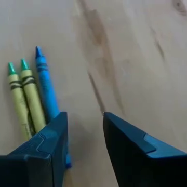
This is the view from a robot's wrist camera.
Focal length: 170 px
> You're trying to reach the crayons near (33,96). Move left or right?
left
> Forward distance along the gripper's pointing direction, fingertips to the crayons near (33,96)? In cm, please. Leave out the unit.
2.0
